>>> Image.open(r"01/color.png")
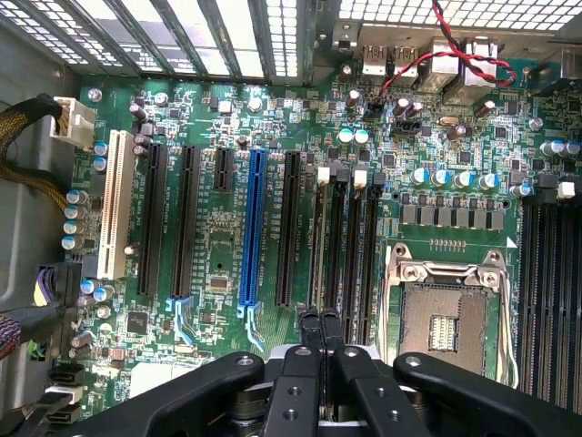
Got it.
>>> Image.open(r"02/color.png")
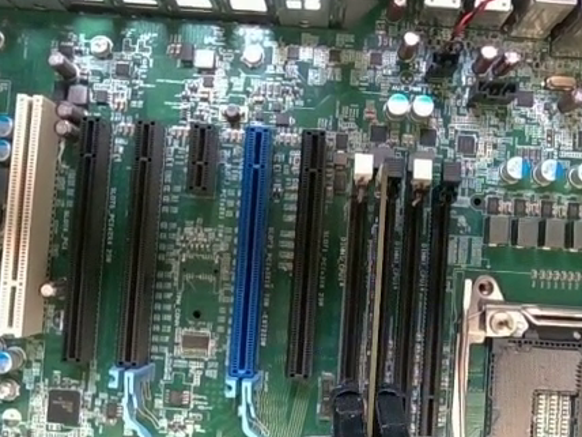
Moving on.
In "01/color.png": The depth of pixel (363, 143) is 0.209 m.
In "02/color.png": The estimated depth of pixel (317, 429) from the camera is 0.193 m.
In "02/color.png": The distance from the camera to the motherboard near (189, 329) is 0.200 m.
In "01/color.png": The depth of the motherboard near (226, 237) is 0.216 m.
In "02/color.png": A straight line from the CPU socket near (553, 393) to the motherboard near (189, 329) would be 0.137 m long.
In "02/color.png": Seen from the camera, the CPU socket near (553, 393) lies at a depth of 0.187 m.
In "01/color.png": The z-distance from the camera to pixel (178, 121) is 0.219 m.
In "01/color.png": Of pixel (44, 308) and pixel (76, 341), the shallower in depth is pixel (44, 308).
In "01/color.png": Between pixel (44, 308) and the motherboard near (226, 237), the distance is 0.097 m.
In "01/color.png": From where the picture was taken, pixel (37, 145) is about 0.201 m away.
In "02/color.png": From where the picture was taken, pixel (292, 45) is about 0.209 m away.
